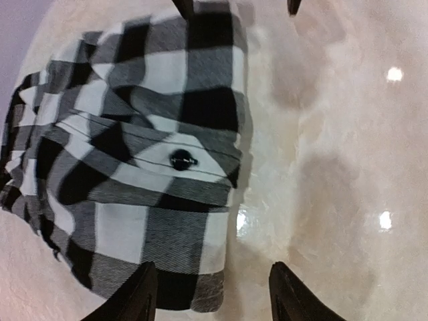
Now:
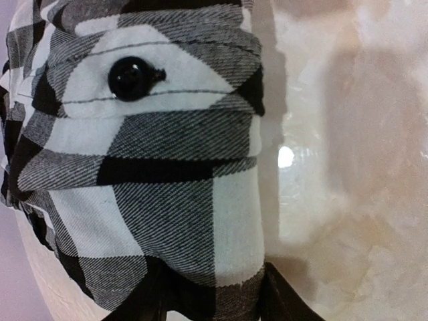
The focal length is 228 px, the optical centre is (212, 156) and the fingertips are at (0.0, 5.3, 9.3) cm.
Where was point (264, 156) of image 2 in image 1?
[233, 208]
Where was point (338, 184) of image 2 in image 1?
[271, 228]
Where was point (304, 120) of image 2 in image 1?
[257, 192]
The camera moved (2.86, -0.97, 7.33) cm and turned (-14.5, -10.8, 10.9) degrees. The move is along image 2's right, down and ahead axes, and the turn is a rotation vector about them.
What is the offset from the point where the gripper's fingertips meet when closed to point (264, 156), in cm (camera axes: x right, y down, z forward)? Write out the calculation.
Match in image 1: (233, 208)
Lens distortion: small
With the camera's turn undone = (233, 208) rotated by (14.5, 10.8, -10.9) degrees = (281, 141)
Disparity in x = 281 - 264 = 17 px
Pixels from centre = 281 - 212 = 69 px
Depth = (focal length * move right - pixels from centre * move ahead) / disparity = (228 * 2.86 - 69 * 7.33) / 17 = (652.08 - 505.77) / 17 = 146.31 / 17 = 8.6 cm
Right of the camera = (x - centre x) * depth / focal length = (264 - 212) * 8.6 / 228 = 2.0 cm
Down from the camera = (y - centre y) * depth / focal length = (156 - 156) * 8.6 / 228 = 0.0 cm
From the fingertips = (right, down, depth) - fingertips = (2.0, 0.0, 8.6) - (0.0, 5.3, 9.3) = (2.0, -5.3, -0.7) cm
If I closed now, would that point be between the fingertips? no
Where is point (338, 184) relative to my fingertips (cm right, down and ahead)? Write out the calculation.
Match in image 1: (271, 228)
Lens distortion: too large to triangulate
Depth by eye ~ 7.8 cm
Right of the camera ~ 4.9 cm
Down from the camera ~ 1.1 cm
From the fingertips = (right, down, depth) - fingertips = (4.9, 1.1, 7.8) - (0.0, 5.3, 9.3) = (4.9, -4.2, -1.5) cm
If I closed now, would that point be between the fingertips? no
